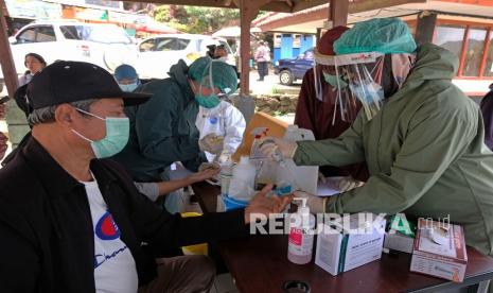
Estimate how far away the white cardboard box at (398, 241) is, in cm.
120.8
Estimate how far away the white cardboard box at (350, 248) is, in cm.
110.3
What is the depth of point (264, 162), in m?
1.70
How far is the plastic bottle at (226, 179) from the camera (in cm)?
157.0
